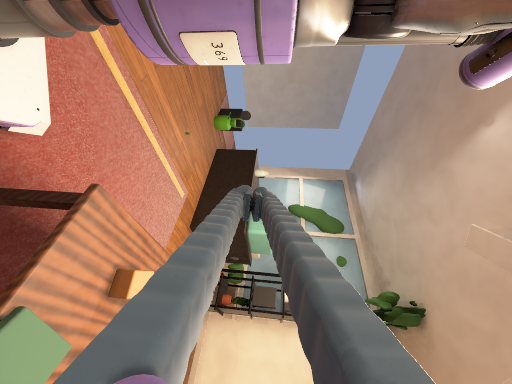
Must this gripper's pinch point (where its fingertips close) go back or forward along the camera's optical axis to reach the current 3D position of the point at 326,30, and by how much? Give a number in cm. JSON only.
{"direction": "forward", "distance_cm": 10.2}

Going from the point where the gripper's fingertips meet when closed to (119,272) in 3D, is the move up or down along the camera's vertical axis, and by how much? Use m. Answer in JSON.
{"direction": "down", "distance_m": 0.289}

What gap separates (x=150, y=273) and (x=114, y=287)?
0.14m

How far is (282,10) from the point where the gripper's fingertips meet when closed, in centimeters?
34.0

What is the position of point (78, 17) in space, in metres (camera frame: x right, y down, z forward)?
(-0.415, -0.408, 0.468)

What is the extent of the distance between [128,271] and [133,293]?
8.4cm

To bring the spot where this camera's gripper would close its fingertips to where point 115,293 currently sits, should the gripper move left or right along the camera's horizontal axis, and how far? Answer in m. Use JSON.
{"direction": "left", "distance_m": 0.507}

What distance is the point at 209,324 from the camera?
3.13 meters

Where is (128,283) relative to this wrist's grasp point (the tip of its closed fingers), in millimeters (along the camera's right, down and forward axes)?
(-466, 323, 437)

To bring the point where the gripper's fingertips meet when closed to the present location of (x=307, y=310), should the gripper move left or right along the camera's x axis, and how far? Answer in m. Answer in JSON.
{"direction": "right", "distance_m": 0.029}

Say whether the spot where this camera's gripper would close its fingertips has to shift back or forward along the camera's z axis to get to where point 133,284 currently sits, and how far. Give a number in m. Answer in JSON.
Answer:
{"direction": "forward", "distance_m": 0.447}

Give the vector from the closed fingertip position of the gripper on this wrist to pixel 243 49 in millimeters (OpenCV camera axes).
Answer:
(-20, -317, 120)

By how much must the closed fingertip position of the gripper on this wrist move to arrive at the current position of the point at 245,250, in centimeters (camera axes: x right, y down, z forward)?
(-14.4, 81.9, 255.0)

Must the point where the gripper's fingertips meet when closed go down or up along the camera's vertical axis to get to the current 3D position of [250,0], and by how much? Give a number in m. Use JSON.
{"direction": "up", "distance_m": 0.343}

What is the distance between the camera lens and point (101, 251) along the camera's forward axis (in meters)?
0.69

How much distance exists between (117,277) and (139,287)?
0.293 ft

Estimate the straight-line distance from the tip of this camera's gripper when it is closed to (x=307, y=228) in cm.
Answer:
396.6

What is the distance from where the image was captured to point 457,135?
80.34 inches

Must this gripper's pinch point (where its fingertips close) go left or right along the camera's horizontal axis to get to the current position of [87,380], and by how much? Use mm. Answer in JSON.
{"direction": "left", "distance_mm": 32}

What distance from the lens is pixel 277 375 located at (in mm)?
2731
